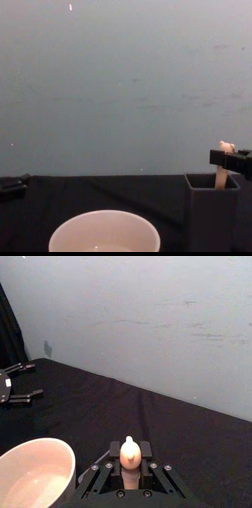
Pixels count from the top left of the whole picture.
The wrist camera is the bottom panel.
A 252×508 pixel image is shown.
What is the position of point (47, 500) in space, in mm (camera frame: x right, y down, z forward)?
(-114, 172, 296)

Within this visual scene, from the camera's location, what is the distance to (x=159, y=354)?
18.75 inches

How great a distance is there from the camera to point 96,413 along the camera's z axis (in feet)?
1.583

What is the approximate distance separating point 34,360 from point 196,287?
2.413ft

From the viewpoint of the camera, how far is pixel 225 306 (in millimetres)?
342

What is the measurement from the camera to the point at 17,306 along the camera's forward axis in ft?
2.727

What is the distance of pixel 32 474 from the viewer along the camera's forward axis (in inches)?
12.88

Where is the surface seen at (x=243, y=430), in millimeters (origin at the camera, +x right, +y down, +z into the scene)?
(213, 88, 378)

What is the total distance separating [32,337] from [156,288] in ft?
2.170

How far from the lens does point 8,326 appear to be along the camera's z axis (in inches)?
34.94

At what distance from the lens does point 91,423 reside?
45.4cm

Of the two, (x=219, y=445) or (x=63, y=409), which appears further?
(x=63, y=409)

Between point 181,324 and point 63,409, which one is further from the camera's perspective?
point 63,409

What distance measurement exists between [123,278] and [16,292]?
1.831ft

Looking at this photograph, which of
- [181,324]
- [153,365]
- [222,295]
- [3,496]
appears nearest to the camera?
[3,496]

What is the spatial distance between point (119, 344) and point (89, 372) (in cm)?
18.4

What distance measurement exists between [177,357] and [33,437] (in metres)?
0.355

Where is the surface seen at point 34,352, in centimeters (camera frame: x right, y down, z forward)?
(-42.1, -13.6, 93.5)

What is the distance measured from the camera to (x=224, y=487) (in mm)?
297

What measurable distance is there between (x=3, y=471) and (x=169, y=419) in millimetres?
308

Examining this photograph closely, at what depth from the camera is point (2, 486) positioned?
293mm

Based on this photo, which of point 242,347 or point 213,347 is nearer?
point 242,347

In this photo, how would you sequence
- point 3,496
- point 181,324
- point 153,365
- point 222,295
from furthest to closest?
point 153,365 → point 181,324 → point 222,295 → point 3,496
